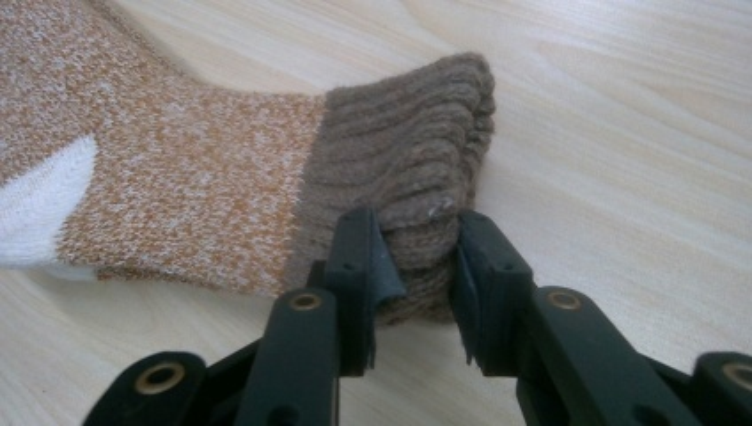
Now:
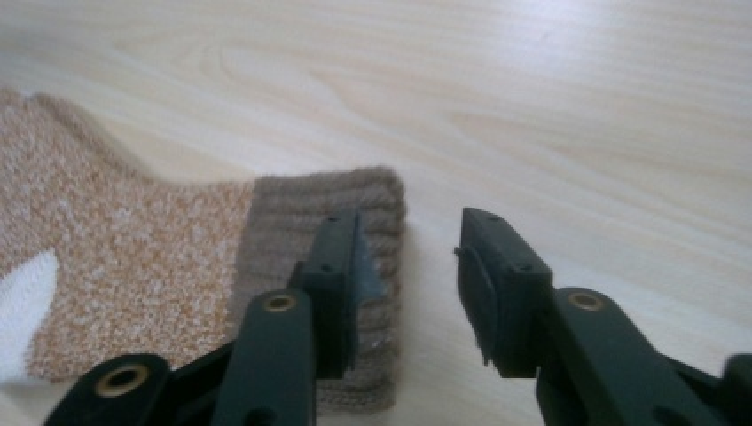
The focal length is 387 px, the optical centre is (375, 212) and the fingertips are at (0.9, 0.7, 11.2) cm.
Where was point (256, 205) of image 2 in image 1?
[327, 118]
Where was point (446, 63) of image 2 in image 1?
out of view
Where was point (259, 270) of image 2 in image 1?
[331, 180]
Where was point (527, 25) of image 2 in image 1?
out of view
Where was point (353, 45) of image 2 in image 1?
out of view
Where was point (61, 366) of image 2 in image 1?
[92, 254]
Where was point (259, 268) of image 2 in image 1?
[331, 178]
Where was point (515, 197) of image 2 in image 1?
[602, 134]
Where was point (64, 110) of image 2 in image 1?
[101, 1]
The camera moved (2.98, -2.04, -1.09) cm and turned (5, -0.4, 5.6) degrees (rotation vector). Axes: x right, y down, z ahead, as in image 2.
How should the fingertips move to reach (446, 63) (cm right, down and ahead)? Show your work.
Match in image 1: out of view, so can't triangulate
Depth ≈ 20.6 cm
Right of the camera = (x - centre x) · depth / focal length = (446 - 375) · 20.6 / 387 = 3.8 cm
Down from the camera = (y - centre y) · depth / focal length = (63 - 212) · 20.6 / 387 = -7.9 cm
Offset = (right, down, depth) - fingertips = (3.8, -7.9, 20.6) - (0.9, 0.7, 11.2) = (2.9, -8.6, 9.4) cm
Between the fingers? no
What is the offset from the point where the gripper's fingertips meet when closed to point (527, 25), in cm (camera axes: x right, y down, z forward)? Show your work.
Match in image 1: out of view, so can't triangulate
Depth ≈ 20.5 cm
Right of the camera = (x - centre x) · depth / focal length = (527 - 375) · 20.5 / 387 = 8.1 cm
Down from the camera = (y - centre y) · depth / focal length = (25 - 212) · 20.5 / 387 = -9.9 cm
Offset = (right, down, depth) - fingertips = (8.1, -9.9, 20.5) - (0.9, 0.7, 11.2) = (7.2, -10.6, 9.3) cm
Between the fingers? no
